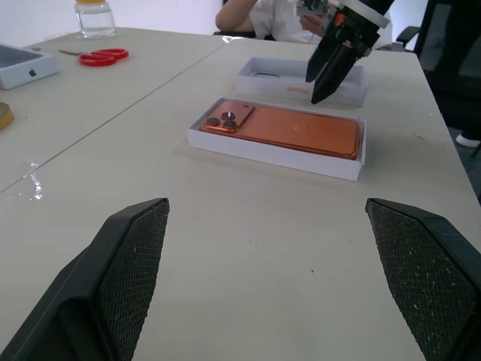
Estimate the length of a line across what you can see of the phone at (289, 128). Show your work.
Actual size ~ 15.8 cm
Opposite edges: (207, 115), (359, 140)
Size in pixels = sqrt((359 - 207)**2 + (140 - 115)**2) = 154 px
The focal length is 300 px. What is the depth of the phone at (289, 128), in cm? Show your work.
Distance from the camera = focal length * actual size / size in pixels = 300 * 15.8 / 154 = 30.8 cm
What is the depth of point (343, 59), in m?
0.33
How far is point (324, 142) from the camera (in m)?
0.28
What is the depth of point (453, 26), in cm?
96.4
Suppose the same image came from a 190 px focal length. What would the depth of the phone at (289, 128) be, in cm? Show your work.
Distance from the camera = focal length * actual size / size in pixels = 190 * 15.8 / 154 = 19.5 cm
